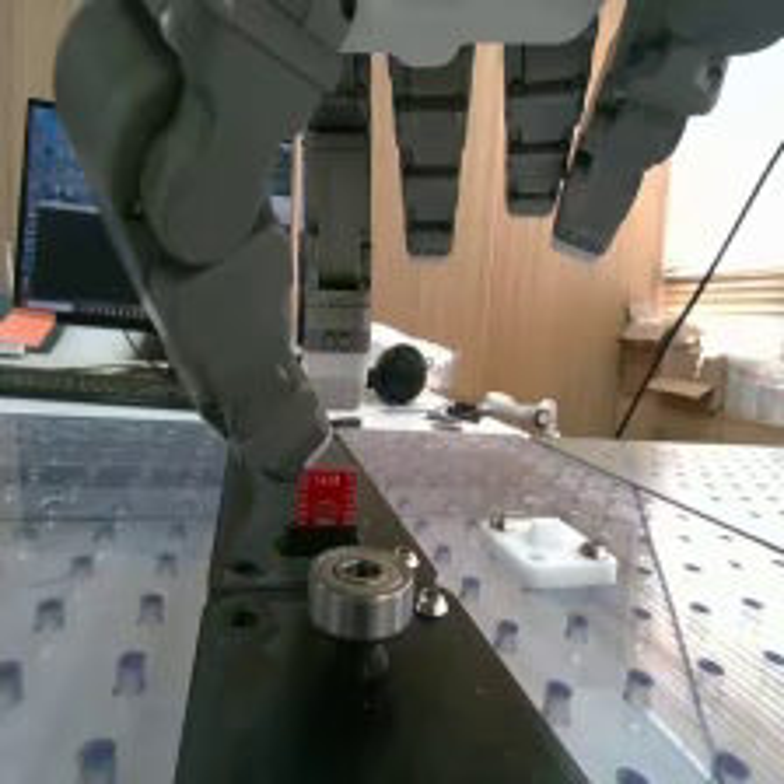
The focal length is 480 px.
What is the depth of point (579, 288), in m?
3.119
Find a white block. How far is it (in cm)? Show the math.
Position in the image: (551, 551)
Edges: (493, 551), (612, 558)
Apparent size = sqrt((612 - 493)^2 + (558 - 551)^2) = 119 px
Real size: about 4.3 cm
Depth = focal length * real size / apparent size = 480 * 4.3 / 119 = 17.3 cm
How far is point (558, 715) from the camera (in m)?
0.110
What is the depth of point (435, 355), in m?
1.192
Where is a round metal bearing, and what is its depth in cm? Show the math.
Position in the image: (362, 596)
Edges: (309, 595), (414, 595)
Apparent size = 414 - 309 = 105 px
Real size: about 2.2 cm
Depth = focal length * real size / apparent size = 480 * 2.2 / 105 = 10.1 cm
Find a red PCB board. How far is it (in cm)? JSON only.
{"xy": [327, 498], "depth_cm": 15.6}
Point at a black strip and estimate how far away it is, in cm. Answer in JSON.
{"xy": [264, 684], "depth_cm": 9.7}
